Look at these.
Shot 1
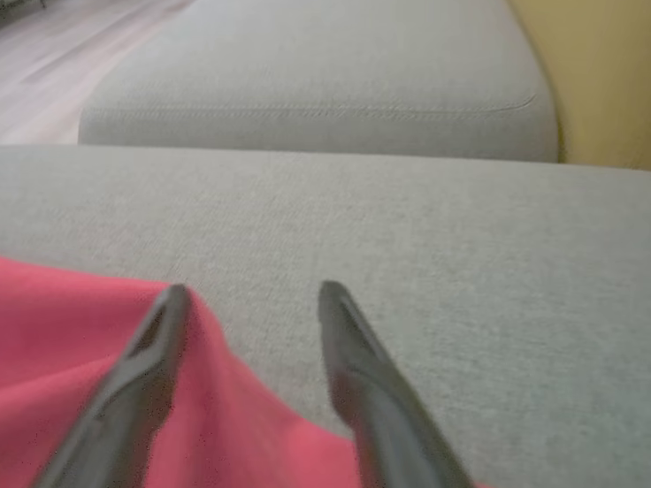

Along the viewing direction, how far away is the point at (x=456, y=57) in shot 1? approx. 50.5 cm
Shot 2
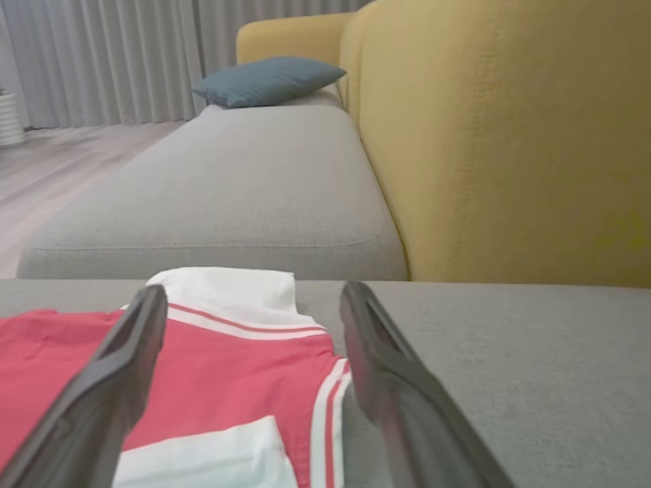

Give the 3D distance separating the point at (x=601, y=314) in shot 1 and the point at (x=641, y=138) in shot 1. approx. 28.4 cm
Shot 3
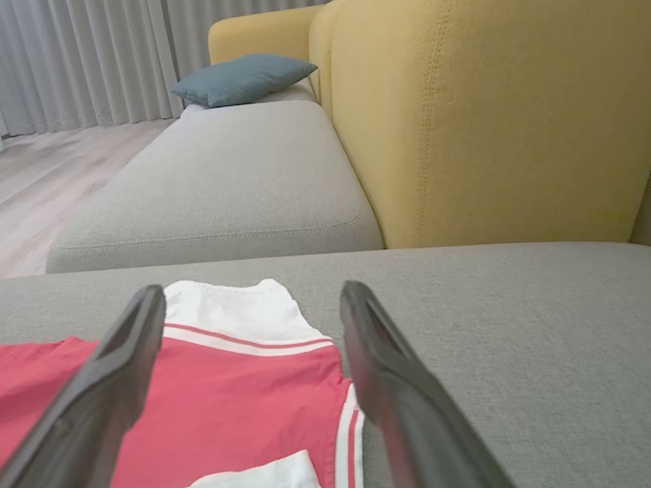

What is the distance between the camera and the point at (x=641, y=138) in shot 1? approx. 40.5 cm
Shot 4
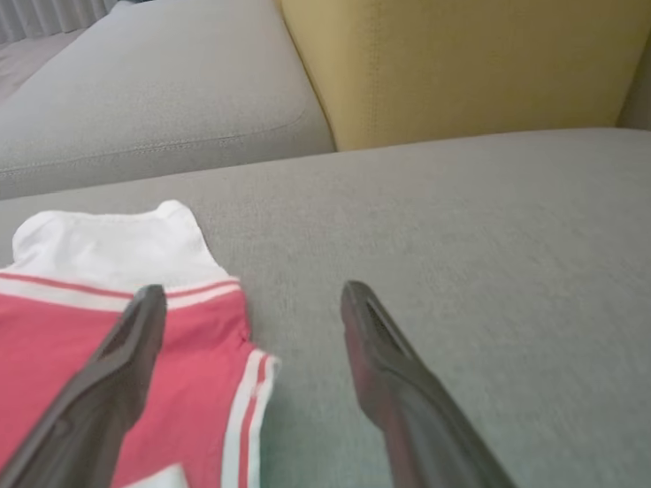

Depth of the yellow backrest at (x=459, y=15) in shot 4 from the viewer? approx. 44.2 cm
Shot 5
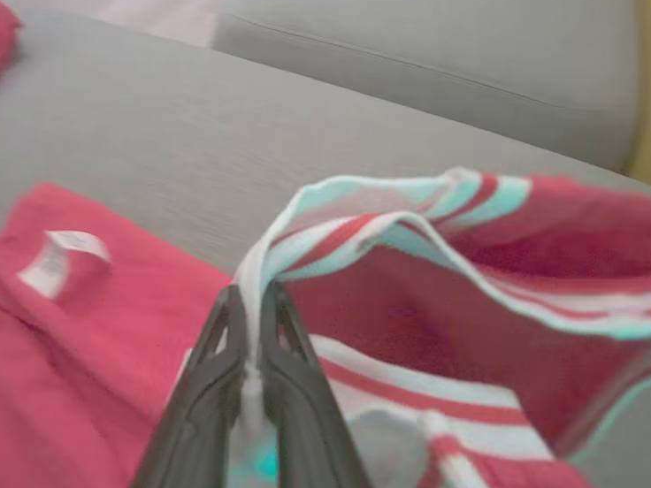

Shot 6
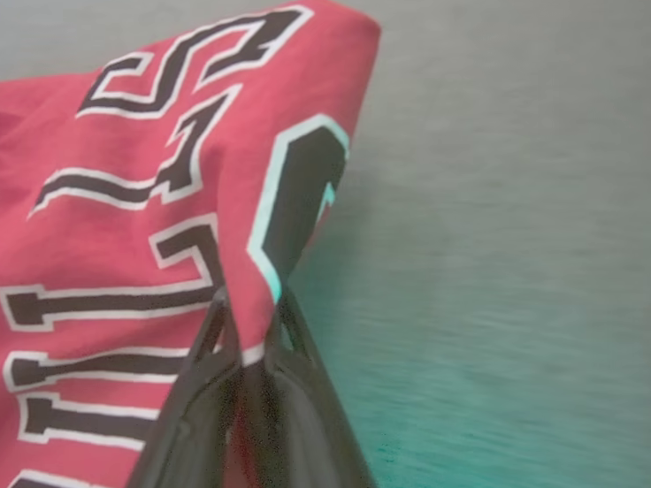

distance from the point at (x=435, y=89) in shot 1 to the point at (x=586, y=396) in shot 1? approx. 36.4 cm
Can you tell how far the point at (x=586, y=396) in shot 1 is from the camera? approx. 16.3 cm
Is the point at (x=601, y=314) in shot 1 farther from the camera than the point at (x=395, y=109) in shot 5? nope
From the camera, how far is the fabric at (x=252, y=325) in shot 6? approx. 8.1 cm
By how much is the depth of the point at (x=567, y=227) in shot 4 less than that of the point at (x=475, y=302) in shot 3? 11.5 cm
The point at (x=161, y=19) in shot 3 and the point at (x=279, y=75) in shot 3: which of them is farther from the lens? the point at (x=161, y=19) in shot 3
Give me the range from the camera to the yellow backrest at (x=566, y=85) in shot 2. approx. 43.1 cm
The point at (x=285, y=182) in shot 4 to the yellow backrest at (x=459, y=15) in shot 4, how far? approx. 24.8 cm
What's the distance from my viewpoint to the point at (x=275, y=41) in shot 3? approx. 271.7 cm
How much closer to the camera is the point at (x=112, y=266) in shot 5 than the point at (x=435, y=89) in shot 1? 21.8 cm
